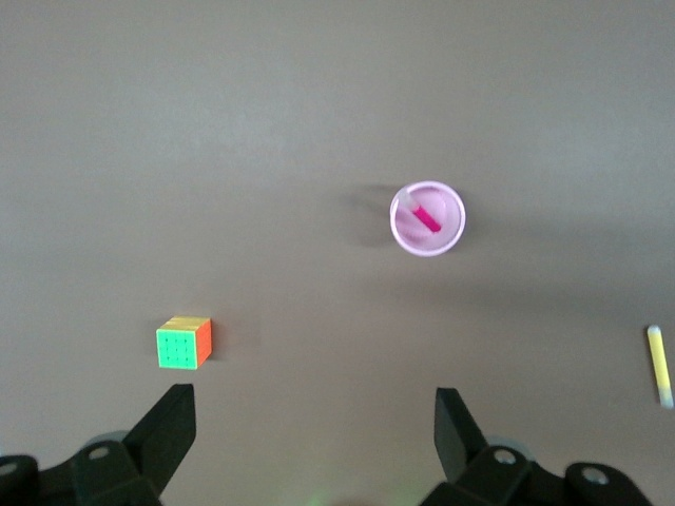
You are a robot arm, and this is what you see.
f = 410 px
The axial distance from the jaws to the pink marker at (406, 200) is 33 cm.
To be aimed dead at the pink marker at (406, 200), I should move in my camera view up.
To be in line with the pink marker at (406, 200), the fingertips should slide 9 cm right.
